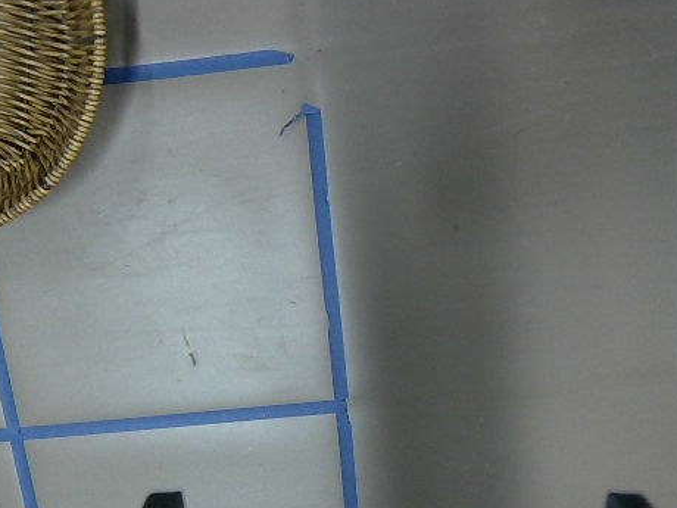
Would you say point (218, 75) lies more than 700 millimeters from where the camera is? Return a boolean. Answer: False
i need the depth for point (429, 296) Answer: About 460 millimeters.
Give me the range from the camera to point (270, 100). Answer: About 438 millimeters.
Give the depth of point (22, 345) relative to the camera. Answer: About 469 millimeters.
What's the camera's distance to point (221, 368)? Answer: About 471 millimeters.
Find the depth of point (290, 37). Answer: About 432 millimeters.
